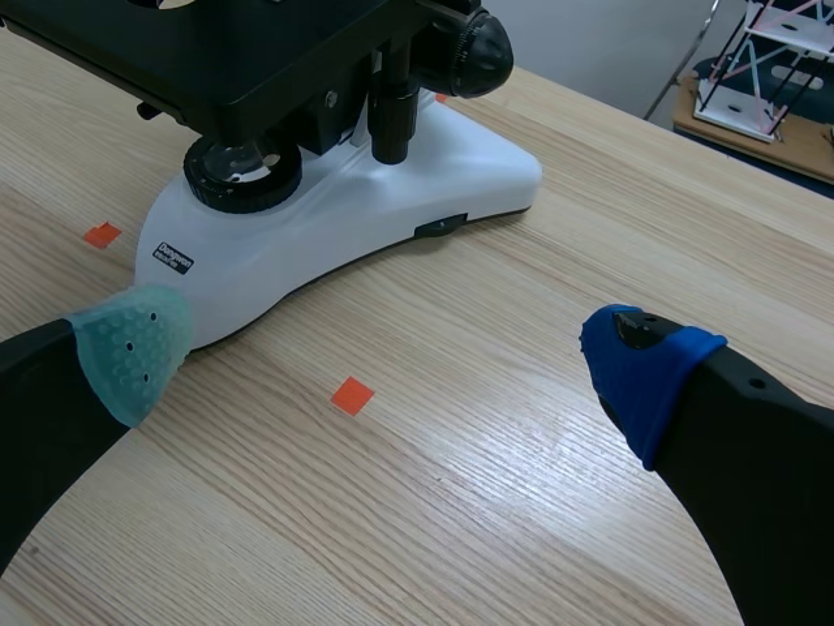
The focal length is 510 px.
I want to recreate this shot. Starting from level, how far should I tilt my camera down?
about 57 degrees
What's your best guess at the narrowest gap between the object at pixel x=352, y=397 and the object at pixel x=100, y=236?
about 19 cm
